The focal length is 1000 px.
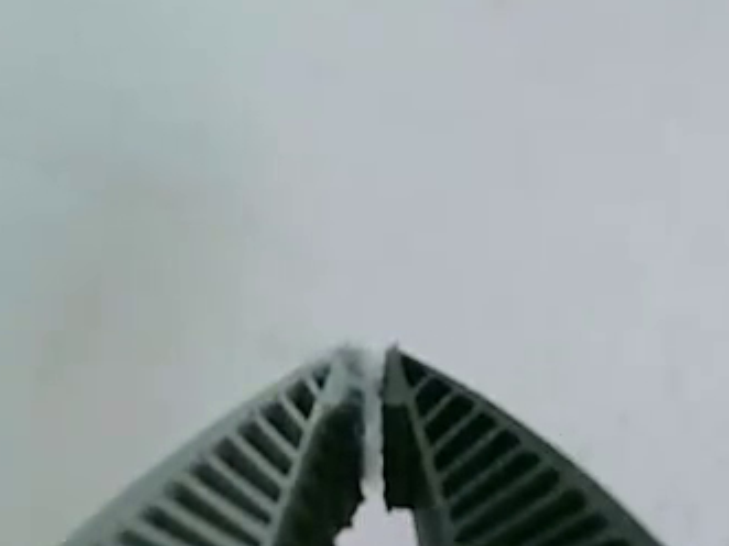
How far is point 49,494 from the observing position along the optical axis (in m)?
0.35

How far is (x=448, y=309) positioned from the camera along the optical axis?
347mm

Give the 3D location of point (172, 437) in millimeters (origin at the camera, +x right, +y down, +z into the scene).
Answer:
(-64, 55, 346)

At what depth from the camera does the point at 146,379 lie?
1.159ft

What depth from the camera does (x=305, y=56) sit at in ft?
1.28

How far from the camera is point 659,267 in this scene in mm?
343

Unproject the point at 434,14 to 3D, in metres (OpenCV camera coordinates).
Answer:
(0.028, -0.102, 0.389)

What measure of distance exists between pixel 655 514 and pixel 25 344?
221mm

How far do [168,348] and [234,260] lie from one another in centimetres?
3.8

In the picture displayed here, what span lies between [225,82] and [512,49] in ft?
0.37

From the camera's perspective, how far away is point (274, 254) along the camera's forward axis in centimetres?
36.3

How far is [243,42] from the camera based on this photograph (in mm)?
395

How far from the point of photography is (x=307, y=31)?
394 millimetres

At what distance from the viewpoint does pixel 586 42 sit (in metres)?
0.38

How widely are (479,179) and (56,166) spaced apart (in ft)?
0.53

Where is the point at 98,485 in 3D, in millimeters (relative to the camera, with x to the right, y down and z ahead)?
(-88, 70, 345)

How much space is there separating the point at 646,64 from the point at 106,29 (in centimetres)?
21.6

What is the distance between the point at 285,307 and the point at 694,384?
0.14 metres
